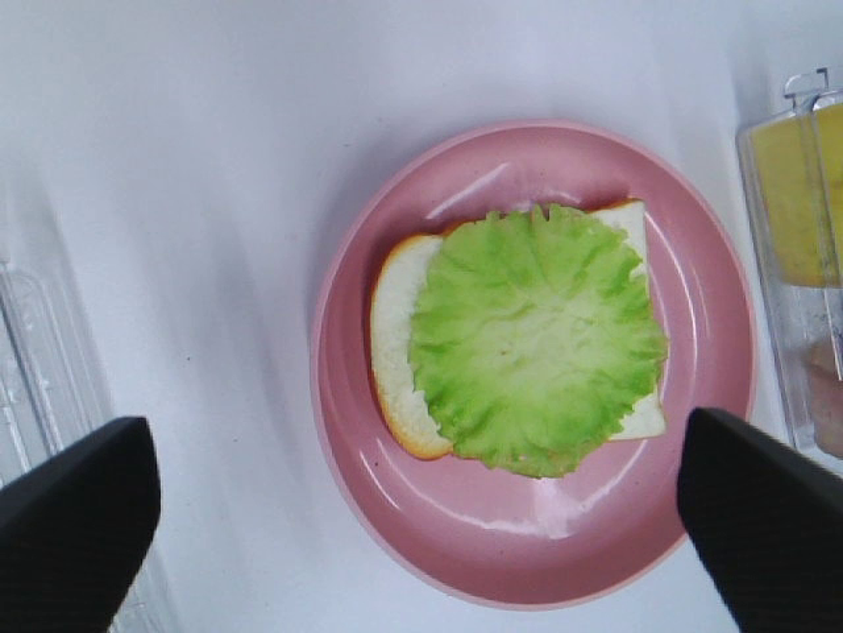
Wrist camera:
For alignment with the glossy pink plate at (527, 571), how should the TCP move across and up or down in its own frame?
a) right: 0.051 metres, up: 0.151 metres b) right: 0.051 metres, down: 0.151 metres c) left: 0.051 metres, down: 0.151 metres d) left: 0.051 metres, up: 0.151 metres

b

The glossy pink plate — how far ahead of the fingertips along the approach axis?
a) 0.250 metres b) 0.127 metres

b

